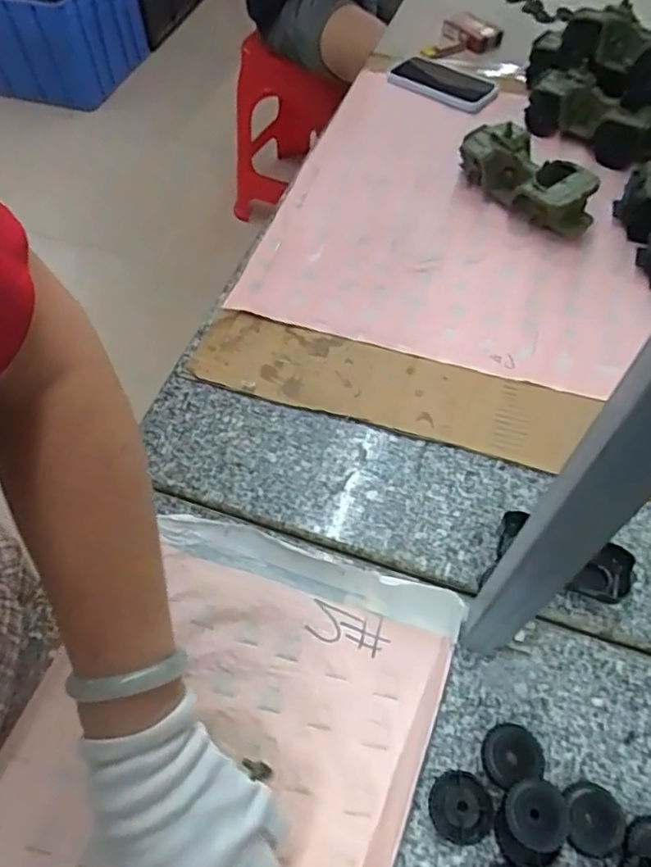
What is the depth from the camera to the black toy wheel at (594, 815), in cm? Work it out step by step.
Edge pixels: (595, 783), (595, 858)
True size parallel to the image plane ≈ 5.2 cm
Apparent size = 858 - 783 = 75 px
Focal length ≈ 610 px
Depth = focal length · true size / apparent size = 610 · 5.2 / 75 = 42.3 cm
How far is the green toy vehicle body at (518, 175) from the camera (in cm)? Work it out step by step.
Edge pixels: (464, 136), (593, 219)
True size parallel to the image plane ≈ 19.0 cm
Apparent size = √((593 - 464)² + (219 - 136)²) = 153 px
Depth = focal length · true size / apparent size = 610 · 19.0 / 153 = 75.8 cm
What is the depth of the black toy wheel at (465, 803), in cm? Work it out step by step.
Edge pixels: (460, 770), (461, 846)
True size parallel to the image plane ≈ 5.3 cm
Apparent size = √((461 - 460)² + (846 - 770)²) = 76 px
Depth = focal length · true size / apparent size = 610 · 5.3 / 76 = 42.5 cm
